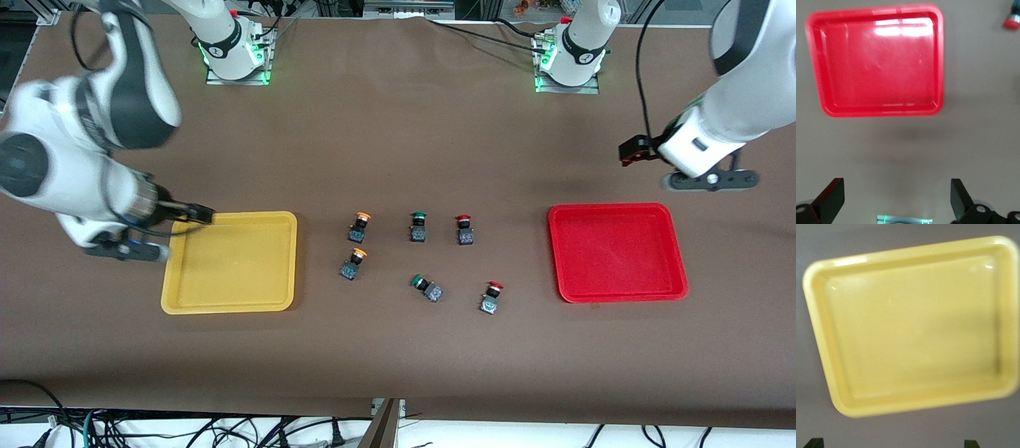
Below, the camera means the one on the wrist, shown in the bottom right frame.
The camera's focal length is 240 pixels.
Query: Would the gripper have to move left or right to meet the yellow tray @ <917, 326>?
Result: right
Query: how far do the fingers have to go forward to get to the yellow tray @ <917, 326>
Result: about 25.6 centimeters
